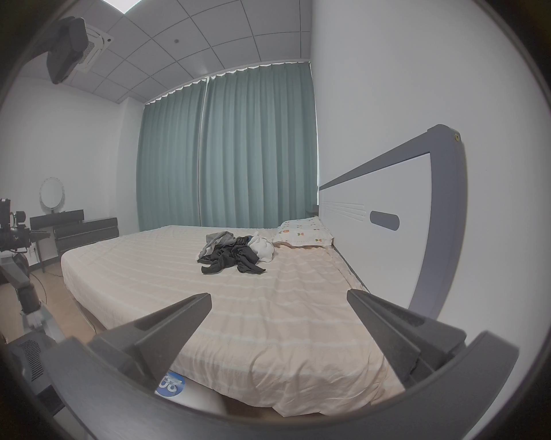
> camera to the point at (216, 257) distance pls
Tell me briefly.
Depth: 74 cm.
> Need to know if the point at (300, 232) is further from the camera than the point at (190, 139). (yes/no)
no
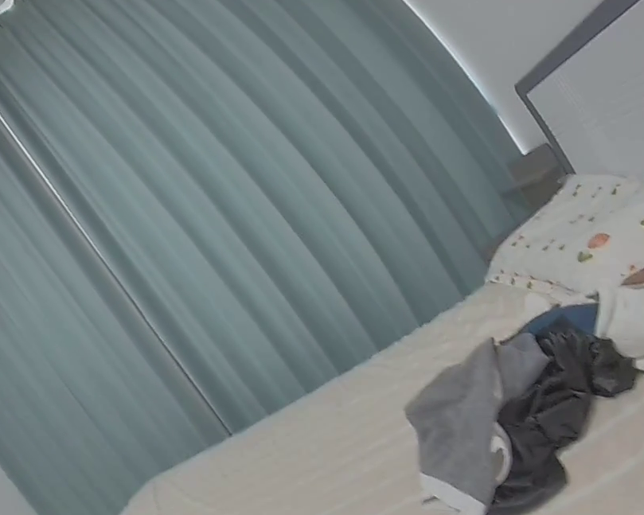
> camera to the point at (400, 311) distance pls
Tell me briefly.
Depth: 176 cm.
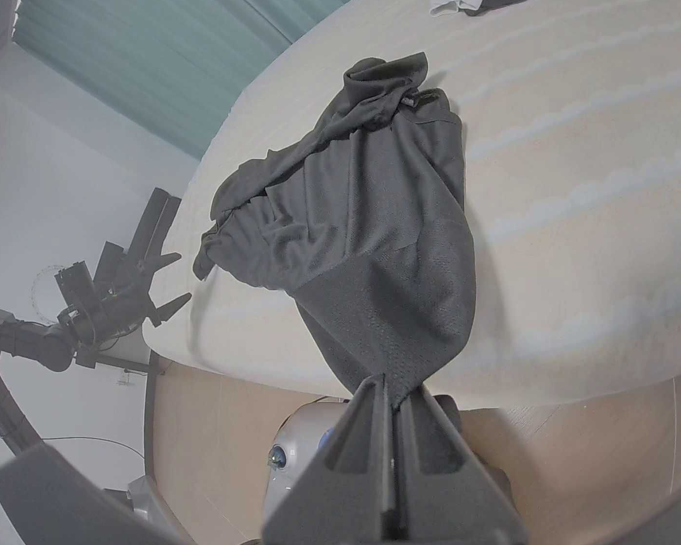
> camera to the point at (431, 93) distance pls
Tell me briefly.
Depth: 21 cm.
